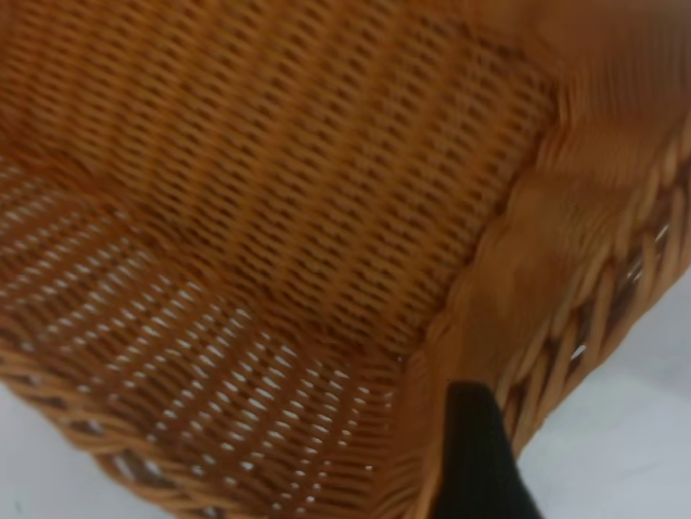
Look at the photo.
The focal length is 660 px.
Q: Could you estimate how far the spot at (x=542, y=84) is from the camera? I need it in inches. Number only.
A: 8.7
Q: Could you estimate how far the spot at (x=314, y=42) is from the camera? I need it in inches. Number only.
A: 9.6
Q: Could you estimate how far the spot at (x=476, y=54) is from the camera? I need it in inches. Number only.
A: 9.0
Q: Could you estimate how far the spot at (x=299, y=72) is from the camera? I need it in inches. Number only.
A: 9.8
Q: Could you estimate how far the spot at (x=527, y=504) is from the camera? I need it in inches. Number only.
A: 3.4
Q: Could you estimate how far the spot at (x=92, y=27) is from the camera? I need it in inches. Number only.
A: 10.7
